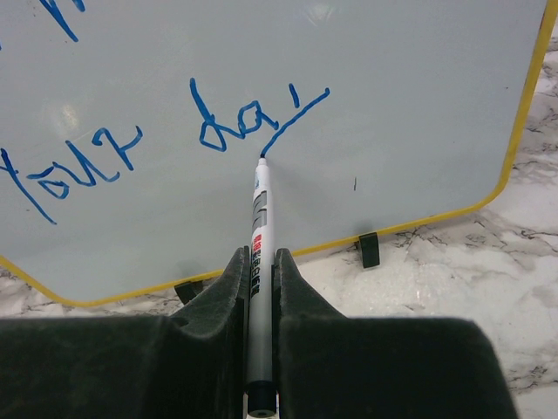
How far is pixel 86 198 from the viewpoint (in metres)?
0.202

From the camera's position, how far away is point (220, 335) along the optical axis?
6.4 cm

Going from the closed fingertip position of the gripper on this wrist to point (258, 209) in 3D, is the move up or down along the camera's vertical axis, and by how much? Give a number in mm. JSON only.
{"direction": "up", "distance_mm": 21}

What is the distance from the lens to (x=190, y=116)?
173 mm

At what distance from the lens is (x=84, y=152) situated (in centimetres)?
18.0

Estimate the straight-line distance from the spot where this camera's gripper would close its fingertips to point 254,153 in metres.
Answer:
0.069

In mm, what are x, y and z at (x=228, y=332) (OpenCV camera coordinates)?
(-11, 25, 72)

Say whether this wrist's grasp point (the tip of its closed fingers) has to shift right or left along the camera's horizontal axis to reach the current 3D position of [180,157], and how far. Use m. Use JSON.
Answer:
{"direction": "left", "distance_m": 0.050}

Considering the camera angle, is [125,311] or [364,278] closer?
[364,278]

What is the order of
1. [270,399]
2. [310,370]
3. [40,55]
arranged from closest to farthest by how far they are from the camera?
[310,370]
[270,399]
[40,55]

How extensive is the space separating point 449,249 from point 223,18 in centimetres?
22.5

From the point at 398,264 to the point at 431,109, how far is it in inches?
5.02

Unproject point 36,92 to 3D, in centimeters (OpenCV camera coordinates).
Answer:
(-11.4, -5.5, 15.6)

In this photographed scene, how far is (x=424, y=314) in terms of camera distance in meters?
0.250

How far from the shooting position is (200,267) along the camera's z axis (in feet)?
0.860

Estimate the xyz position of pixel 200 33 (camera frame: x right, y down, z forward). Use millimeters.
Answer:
(-35, -77, 146)

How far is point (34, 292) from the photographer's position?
31.4 cm

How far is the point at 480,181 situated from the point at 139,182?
21.8 centimetres

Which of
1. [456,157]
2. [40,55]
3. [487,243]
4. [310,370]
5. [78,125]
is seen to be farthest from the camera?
[487,243]

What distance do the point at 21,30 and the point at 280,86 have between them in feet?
0.360

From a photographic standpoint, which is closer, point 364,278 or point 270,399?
point 270,399

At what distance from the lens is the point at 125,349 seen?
0.112 feet

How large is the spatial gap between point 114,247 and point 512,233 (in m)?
0.294

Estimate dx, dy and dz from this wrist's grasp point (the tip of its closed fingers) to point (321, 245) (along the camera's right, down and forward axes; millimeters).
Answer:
(36, 6, 109)

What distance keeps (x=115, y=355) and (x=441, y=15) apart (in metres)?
0.177

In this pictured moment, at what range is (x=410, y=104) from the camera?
180mm

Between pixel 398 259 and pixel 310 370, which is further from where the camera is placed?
pixel 398 259
